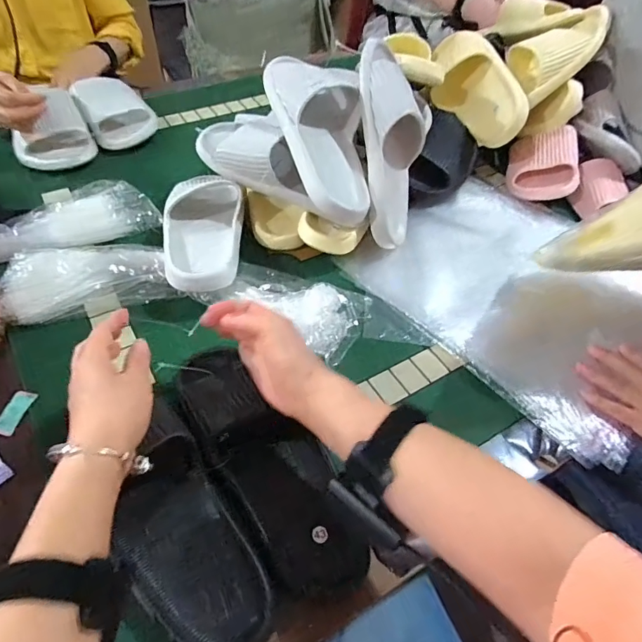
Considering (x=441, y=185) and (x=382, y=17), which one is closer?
(x=441, y=185)

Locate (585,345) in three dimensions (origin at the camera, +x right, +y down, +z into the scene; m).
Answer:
(0.316, 0.030, 0.532)

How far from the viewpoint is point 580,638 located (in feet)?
0.70

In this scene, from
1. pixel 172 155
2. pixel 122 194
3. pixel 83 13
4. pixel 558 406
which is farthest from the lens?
pixel 83 13

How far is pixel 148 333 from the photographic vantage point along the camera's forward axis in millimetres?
527

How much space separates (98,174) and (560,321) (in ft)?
2.38

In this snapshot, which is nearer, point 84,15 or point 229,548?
point 229,548

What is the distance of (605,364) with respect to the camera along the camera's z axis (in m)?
0.52

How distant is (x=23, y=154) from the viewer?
0.69 m

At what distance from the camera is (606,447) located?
0.47 m

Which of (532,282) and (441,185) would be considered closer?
(532,282)

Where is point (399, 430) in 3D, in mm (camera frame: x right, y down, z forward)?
(57, 79, 323)

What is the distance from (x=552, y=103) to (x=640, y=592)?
68.8cm

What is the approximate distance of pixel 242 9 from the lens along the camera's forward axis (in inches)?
50.82

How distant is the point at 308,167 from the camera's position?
54.6cm

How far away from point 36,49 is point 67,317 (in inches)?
25.82

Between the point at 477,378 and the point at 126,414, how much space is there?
1.222ft

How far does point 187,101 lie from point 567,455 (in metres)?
0.98

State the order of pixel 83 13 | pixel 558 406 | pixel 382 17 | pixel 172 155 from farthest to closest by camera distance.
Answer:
1. pixel 382 17
2. pixel 83 13
3. pixel 172 155
4. pixel 558 406

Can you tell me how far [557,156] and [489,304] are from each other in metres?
0.30

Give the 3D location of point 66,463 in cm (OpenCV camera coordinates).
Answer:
(-15.7, 8.8, 27.6)

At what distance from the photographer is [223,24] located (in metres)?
1.30

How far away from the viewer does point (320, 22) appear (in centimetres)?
134.5
